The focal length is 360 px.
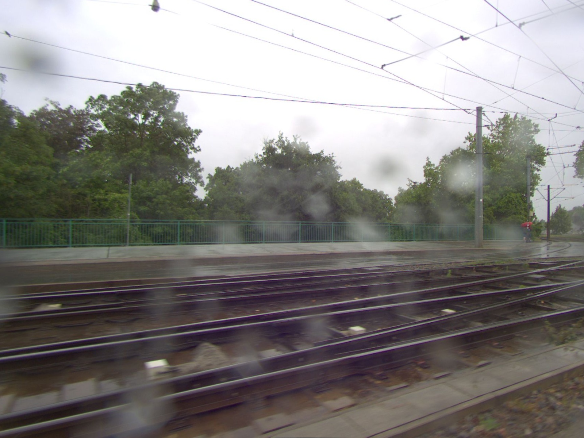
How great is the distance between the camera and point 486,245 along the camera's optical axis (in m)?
20.2

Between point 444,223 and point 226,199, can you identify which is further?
point 226,199

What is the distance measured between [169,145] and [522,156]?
36.2 m

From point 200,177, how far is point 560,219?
247 ft

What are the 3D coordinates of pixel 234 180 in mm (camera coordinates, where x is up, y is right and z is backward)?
(6744, -10539, -66814)

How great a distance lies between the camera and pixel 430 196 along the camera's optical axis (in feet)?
90.6

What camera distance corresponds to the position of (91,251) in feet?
51.5

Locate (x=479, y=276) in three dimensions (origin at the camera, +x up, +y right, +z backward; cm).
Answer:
(-147, 499, -931)

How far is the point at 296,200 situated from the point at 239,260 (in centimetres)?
3136

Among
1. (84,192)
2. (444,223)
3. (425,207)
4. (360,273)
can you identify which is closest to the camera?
(360,273)

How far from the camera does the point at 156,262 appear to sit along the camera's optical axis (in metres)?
12.1

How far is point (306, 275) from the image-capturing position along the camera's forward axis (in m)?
8.56

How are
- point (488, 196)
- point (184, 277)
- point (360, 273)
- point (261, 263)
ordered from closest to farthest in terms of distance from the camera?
point (184, 277), point (360, 273), point (261, 263), point (488, 196)

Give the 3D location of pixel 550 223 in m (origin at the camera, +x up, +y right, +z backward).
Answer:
(-0.94, 55.45, -74.50)

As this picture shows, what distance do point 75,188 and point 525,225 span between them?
3515cm

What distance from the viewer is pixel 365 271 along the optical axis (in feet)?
30.5

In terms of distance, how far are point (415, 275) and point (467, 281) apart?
187cm

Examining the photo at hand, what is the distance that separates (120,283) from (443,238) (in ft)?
84.0

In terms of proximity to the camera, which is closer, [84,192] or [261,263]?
[261,263]

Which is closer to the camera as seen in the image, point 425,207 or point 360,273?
point 360,273

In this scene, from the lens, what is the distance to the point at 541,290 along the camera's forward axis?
6758mm

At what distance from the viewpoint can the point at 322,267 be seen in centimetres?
994

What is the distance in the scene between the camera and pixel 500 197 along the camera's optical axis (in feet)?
121
